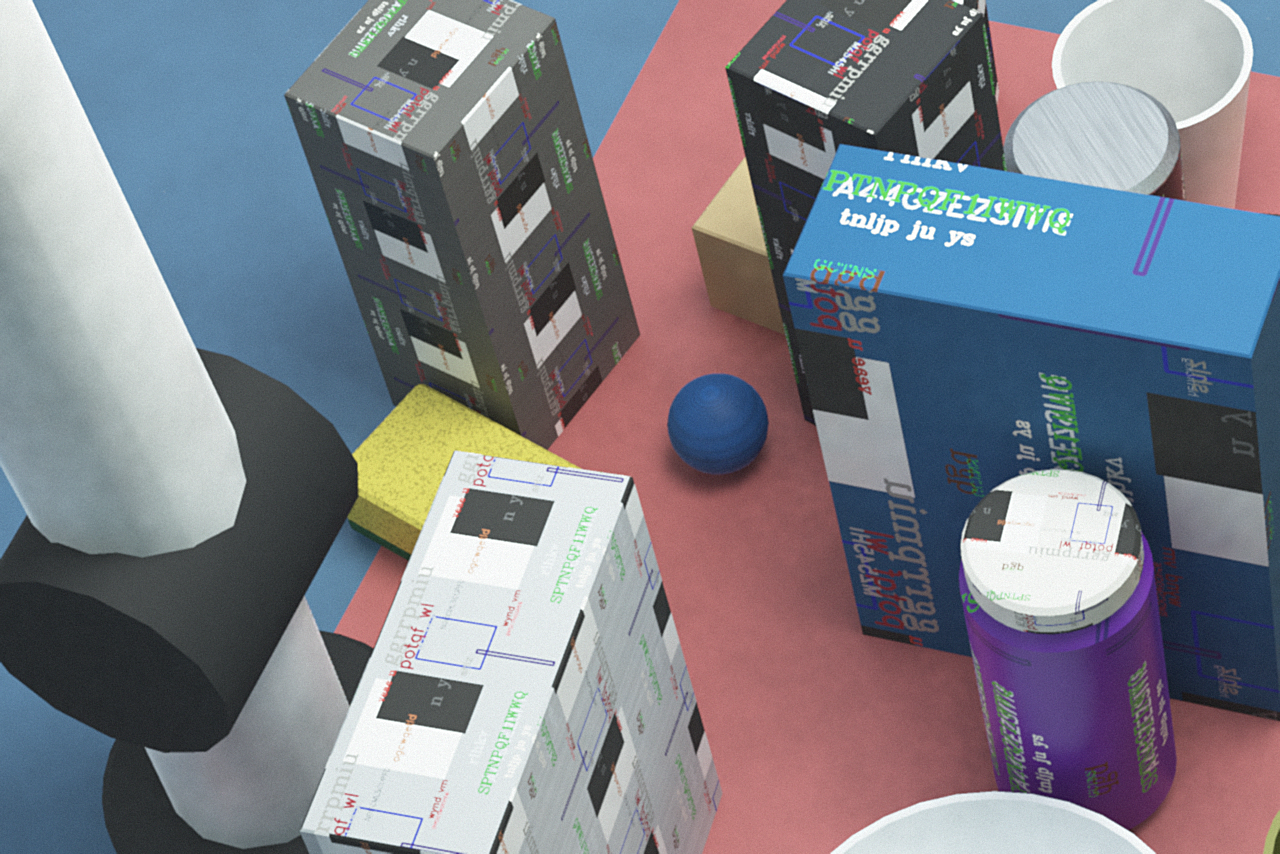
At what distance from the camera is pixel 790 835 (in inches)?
59.05

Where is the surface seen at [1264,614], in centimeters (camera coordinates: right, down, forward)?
(22.1, 6.6, 144.1)

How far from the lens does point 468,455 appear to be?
1.38 metres

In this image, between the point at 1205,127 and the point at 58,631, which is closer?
the point at 58,631

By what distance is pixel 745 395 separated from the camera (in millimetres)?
1585

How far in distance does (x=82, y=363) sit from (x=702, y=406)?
358mm

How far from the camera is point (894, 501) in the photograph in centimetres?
146.8

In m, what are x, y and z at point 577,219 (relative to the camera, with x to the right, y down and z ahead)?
(-0.024, -0.081, 1.581)

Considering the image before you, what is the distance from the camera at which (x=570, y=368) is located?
5.315 ft

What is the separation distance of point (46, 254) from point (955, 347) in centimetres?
31.9

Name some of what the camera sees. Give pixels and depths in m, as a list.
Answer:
- jar (1069,645): 1.376 m
- ball (717,423): 1.578 m

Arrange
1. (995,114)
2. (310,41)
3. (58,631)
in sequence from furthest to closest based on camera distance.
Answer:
1. (310,41)
2. (995,114)
3. (58,631)

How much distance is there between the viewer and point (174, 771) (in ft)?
4.81

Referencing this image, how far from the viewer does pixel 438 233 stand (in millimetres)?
1521

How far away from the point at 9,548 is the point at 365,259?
24.0 centimetres

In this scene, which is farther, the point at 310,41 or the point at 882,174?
the point at 310,41

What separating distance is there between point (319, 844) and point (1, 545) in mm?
392

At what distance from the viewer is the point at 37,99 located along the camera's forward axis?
1.22 m
